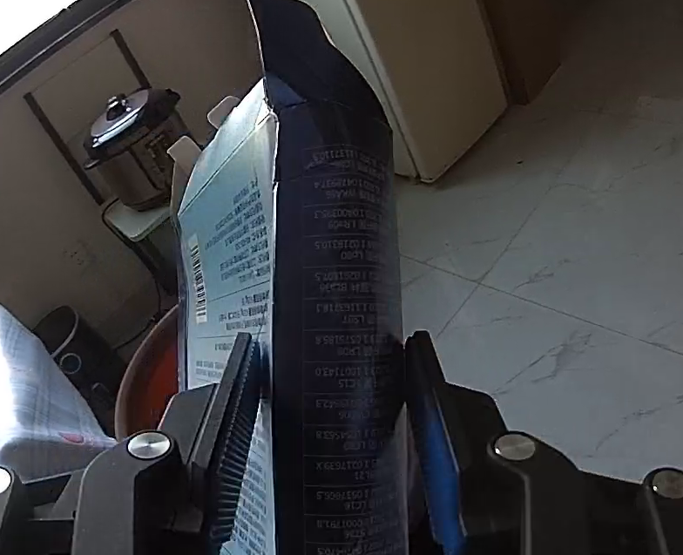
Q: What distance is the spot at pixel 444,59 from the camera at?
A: 59.0 in
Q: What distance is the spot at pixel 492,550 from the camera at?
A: 2.7 in
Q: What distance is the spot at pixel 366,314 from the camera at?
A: 4.2 in
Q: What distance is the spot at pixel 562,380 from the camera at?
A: 41.4 in
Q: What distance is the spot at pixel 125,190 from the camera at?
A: 51.9 in
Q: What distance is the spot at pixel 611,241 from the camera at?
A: 48.3 in
